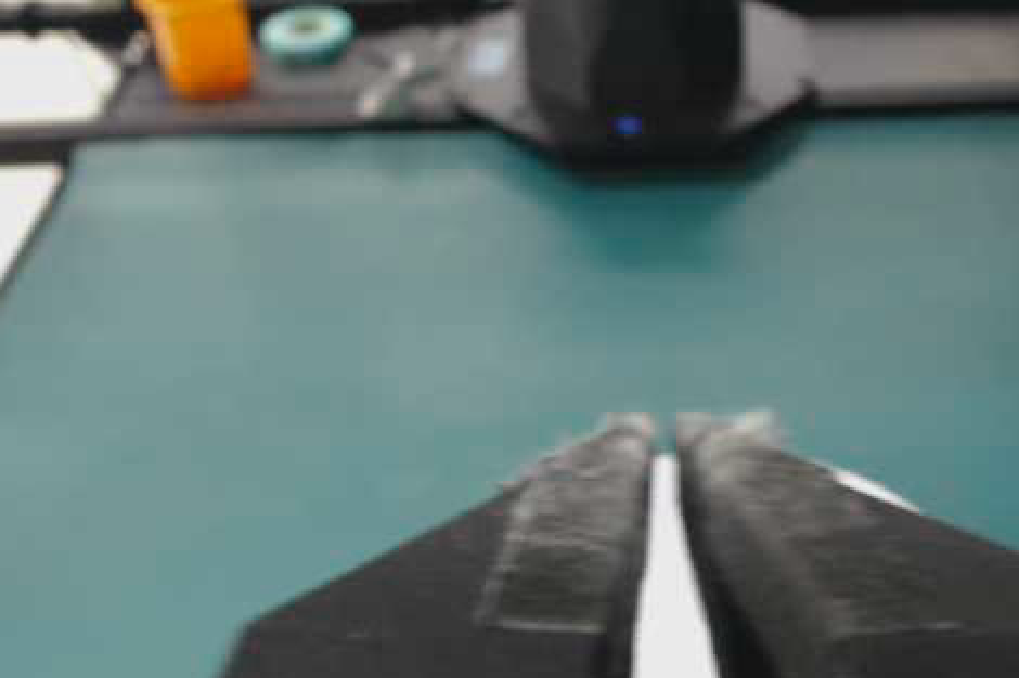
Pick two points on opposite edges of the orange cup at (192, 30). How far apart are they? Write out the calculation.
Physical size ≈ 5.4 cm
Endpoints: (151, 33), (247, 28)
Size in pixels = √((247 - 151)² + (33 - 28)²) = 96 px
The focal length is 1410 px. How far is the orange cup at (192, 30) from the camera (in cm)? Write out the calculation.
Depth = focal length · physical size / size in pixels = 1410 · 5.4 / 96 = 79.3 cm
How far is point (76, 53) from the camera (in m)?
0.895
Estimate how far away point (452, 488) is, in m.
0.558
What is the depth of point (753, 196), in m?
0.722
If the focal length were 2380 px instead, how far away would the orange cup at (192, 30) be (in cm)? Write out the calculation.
Depth = focal length · physical size / size in pixels = 2380 · 5.4 / 96 = 133.9 cm
